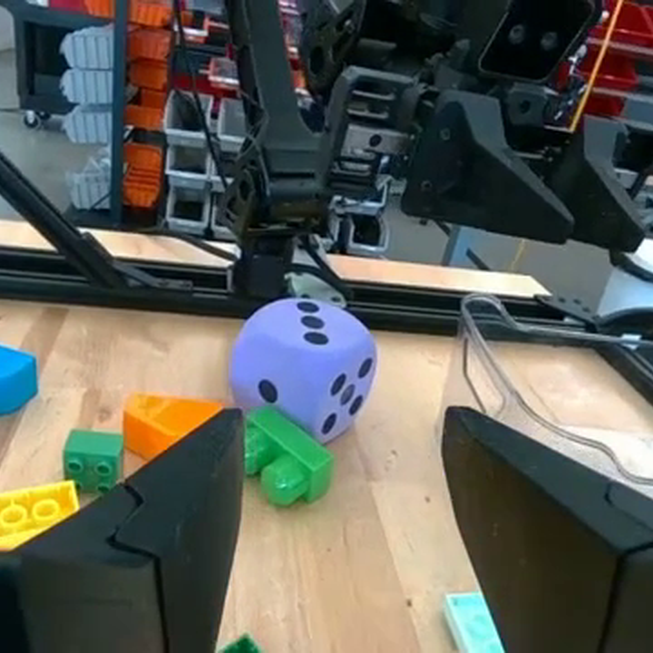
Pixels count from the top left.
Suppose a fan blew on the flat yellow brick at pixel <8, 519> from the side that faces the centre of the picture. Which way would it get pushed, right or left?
left
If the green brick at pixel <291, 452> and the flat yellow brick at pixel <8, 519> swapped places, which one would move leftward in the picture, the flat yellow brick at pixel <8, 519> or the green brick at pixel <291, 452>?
the green brick
